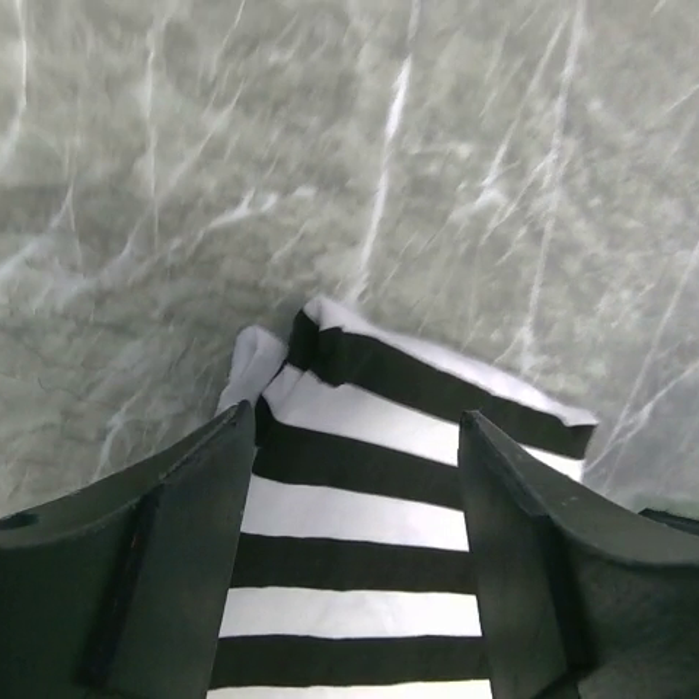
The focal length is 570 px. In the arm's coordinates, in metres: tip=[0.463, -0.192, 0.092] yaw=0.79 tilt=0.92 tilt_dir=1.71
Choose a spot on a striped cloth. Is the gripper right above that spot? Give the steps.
Striped cloth: at (353, 603)
Going straight down, the gripper lands at: (254, 377)
Offset right in the image ≈ 0.038 m
Offset up in the image ≈ -0.099 m
Image right, in the arm's axes = (cos(yaw), sin(yaw)) = (cos(0.79), sin(0.79)) = (0.704, 0.710)
Image up, in the arm's axes = (-sin(yaw), cos(yaw)) = (-0.710, 0.704)
Move = offset right × image right + offset up × image up = 0.038 × (0.704, 0.710) + (-0.099) × (-0.710, 0.704) = (0.097, -0.043) m
Goal = tip + move = (0.463, -0.192) + (0.097, -0.043) = (0.560, -0.235) m
Distance to move = √(0.097² + (-0.043)²) = 0.106 m
Lined up (within 0.02 m)? 0.106 ≥ 0.02, so no
